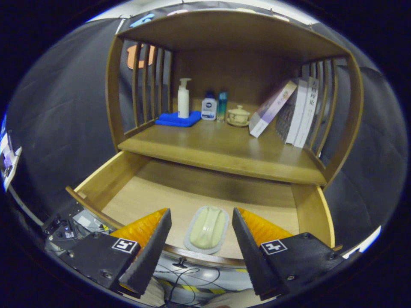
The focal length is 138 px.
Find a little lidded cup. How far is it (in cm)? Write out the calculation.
Location: (238, 115)
Opposite edges: (227, 114), (250, 117)
Size in the image = sqrt((250 - 227)^2 + (117 - 114)^2) = 23 px
Real size: about 8.1 cm
Depth = focal length * real size / size in the image = 138 * 8.1 / 23 = 48.6 cm
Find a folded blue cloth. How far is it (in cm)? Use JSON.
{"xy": [178, 119], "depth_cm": 44.2}
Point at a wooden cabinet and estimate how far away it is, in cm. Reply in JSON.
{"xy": [234, 98], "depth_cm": 48.1}
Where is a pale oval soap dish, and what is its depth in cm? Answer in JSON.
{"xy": [206, 229], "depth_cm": 21.4}
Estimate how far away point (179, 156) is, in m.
0.28
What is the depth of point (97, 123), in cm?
75.3
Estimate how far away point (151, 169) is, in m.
0.40
